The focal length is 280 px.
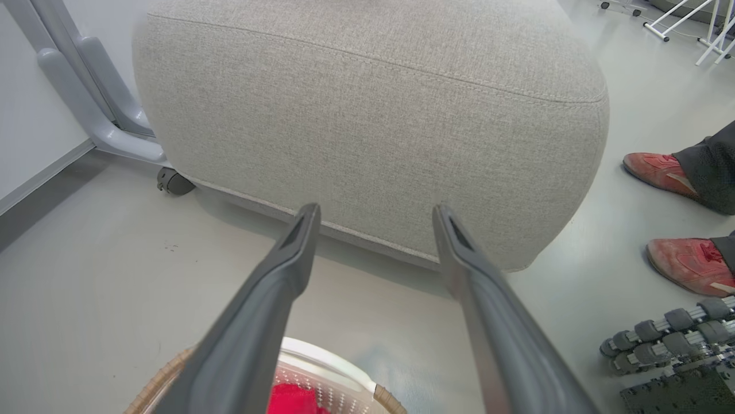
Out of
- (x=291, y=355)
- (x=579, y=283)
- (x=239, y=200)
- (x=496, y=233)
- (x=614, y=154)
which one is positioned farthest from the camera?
(x=614, y=154)

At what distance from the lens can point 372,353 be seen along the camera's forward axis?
0.38 meters

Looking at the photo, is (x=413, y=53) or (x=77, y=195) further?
(x=77, y=195)

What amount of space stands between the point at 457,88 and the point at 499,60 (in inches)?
1.79

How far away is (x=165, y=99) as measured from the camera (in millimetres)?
320

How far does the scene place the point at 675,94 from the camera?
41.36 inches

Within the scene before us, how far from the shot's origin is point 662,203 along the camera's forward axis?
614mm

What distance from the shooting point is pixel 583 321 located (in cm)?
42.9

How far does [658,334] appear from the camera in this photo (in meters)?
0.29

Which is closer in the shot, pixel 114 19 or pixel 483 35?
pixel 483 35

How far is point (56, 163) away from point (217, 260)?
342mm

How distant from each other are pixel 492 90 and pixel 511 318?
0.22 meters

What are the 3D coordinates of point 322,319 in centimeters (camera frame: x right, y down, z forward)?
(-6.4, 17.5, 40.5)

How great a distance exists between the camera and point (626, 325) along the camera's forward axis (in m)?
0.42

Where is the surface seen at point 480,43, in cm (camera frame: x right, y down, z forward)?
(9.9, -13.6, 24.5)

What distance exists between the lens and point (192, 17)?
10.96 inches

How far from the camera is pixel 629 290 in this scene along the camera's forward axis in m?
0.47

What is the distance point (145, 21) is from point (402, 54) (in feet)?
0.95

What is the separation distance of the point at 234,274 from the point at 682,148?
47.70 inches

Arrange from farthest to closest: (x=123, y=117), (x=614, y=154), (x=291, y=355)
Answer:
1. (x=614, y=154)
2. (x=123, y=117)
3. (x=291, y=355)

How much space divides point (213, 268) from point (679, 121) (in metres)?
1.42

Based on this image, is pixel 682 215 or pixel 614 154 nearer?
pixel 682 215

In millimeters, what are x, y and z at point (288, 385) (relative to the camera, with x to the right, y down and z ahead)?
(-81, 192, 283)
